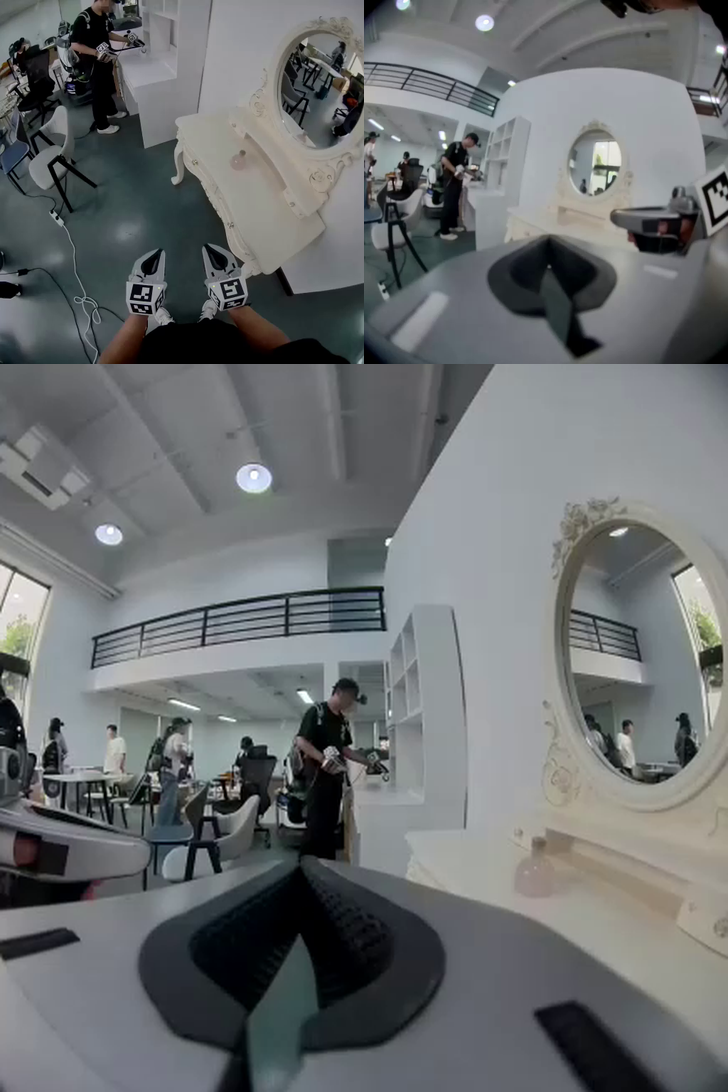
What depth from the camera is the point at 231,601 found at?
354.0cm

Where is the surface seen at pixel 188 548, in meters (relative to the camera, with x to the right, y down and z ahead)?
(-3.099, -3.528, 3.475)

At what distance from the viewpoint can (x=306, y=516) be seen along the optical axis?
3621mm

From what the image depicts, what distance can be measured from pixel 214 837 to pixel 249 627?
332.7 centimetres

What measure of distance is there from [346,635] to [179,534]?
13.408 ft

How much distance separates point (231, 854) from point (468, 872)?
994 millimetres

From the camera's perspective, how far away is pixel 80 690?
9.962 feet

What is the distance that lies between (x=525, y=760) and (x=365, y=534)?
465.0cm

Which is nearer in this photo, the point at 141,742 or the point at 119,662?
the point at 119,662

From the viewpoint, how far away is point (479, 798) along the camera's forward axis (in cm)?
118.8

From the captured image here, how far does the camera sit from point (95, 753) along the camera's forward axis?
3.37 meters

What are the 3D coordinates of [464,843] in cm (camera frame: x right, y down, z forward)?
(31.1, 33.7, 71.6)

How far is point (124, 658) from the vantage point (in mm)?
3331

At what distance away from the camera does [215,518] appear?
345.3 centimetres

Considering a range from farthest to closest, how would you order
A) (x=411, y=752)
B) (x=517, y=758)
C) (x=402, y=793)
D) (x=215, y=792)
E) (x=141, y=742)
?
(x=141, y=742) → (x=215, y=792) → (x=411, y=752) → (x=402, y=793) → (x=517, y=758)

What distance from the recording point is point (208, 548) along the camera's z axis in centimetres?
350.1

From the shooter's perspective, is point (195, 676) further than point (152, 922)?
Yes

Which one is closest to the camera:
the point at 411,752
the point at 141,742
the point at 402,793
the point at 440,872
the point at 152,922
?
the point at 152,922

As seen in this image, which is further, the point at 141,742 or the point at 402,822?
the point at 141,742

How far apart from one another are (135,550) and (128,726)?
400.8cm

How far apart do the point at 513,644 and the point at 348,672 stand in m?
3.13

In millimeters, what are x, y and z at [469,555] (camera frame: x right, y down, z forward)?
(561, -846, 1131)

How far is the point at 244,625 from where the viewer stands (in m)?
3.52
